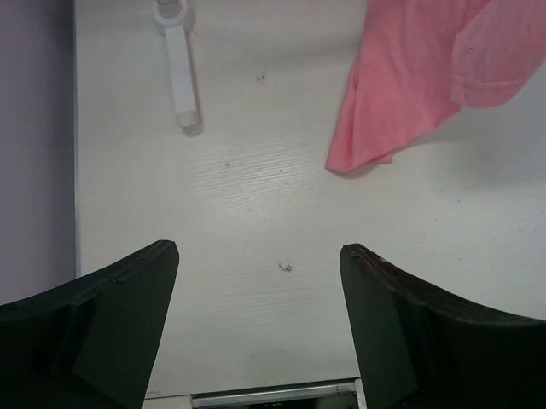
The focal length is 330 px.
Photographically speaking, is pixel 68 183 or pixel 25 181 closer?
pixel 25 181

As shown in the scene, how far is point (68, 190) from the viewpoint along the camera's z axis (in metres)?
0.52

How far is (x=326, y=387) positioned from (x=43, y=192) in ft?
1.52

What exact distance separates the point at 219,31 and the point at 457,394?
1.782 ft

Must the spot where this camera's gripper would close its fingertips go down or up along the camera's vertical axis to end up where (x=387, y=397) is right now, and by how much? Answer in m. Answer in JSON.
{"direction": "down", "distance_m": 0.034}

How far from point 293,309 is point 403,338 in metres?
0.35

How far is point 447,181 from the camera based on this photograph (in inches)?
16.63

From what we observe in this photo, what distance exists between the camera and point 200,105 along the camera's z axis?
1.579 feet

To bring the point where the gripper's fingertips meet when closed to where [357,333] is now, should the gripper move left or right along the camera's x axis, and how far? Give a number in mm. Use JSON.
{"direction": "right", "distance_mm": 37}

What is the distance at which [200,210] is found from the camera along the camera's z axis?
17.92 inches

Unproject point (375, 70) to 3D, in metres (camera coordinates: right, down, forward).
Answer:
(0.140, -0.184, 0.438)

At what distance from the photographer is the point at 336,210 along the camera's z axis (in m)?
0.43

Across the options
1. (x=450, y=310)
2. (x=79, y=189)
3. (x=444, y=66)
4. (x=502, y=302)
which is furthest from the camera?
(x=79, y=189)

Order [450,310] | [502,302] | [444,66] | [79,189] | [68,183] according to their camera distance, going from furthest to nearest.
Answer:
[68,183]
[79,189]
[444,66]
[502,302]
[450,310]

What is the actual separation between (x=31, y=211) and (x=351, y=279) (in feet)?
1.55

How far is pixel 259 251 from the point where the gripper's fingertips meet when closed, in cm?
29.0

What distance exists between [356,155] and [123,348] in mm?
377

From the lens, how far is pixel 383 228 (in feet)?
1.39

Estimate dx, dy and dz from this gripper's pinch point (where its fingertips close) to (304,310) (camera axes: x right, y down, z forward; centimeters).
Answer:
(4.9, 11.0, 26.8)

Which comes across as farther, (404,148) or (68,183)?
(68,183)

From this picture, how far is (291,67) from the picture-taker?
1.555 ft

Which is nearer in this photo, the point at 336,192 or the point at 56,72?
the point at 336,192

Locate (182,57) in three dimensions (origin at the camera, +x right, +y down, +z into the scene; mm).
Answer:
(-124, -218, 475)

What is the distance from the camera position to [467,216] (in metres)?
0.41

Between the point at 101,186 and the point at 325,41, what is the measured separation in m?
0.38

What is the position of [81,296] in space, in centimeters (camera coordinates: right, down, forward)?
(-4.6, 2.2, 8.1)

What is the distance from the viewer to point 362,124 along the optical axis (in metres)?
0.43
